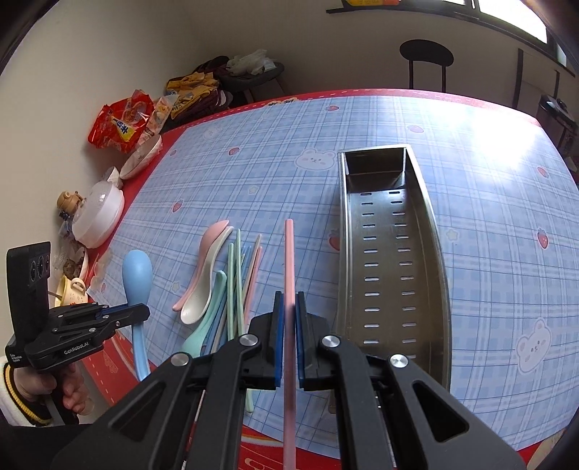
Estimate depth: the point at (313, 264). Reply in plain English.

The point at (313, 264) sits about 24.6 centimetres away.

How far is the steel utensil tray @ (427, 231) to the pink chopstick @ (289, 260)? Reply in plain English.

Approximately 14.7 centimetres.

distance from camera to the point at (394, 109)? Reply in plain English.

Looks like 34.4 centimetres.

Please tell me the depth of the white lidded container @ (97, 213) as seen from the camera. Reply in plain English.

41.7 centimetres or so.

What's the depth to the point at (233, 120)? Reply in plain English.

It's 51.8 centimetres away.

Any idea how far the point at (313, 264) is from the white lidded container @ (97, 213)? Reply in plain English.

Around 55.8 centimetres.

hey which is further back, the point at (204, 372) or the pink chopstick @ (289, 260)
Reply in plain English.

The pink chopstick @ (289, 260) sits farther back.

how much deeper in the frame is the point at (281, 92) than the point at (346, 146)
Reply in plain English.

Looks like 74.3 centimetres.

